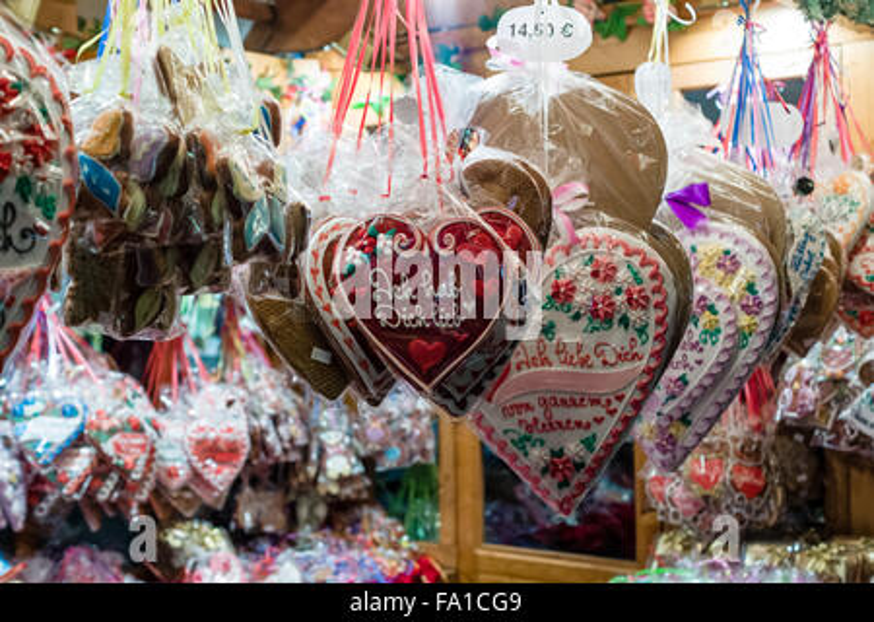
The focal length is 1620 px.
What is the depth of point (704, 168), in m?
1.748
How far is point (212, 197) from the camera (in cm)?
135.5
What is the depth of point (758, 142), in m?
1.960
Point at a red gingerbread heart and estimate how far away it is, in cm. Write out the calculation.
Position in the image: (498, 343)
Opposite edges: (461, 414), (519, 216)
Size in the image = sqrt((519 - 461)^2 + (414 - 216)^2) = 206 px
Real size: about 18.6 cm
Depth = focal length * real size / size in the image = 1620 * 18.6 / 206 = 146.3 cm
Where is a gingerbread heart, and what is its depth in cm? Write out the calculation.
Position in the image: (579, 366)
Opposite edges: (533, 488), (632, 238)
Size in the image = sqrt((632 - 533)^2 + (488 - 238)^2) = 269 px
Real size: about 25.6 cm
Depth = focal length * real size / size in the image = 1620 * 25.6 / 269 = 154.2 cm
